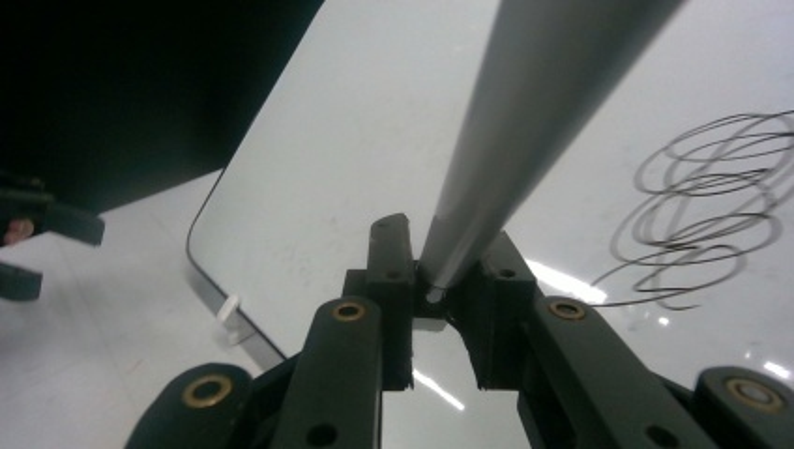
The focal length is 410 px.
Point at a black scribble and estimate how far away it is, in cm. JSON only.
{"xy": [720, 171], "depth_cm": 16.5}
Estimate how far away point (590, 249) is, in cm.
18.2
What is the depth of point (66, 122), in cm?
46.0
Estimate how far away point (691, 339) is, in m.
0.151
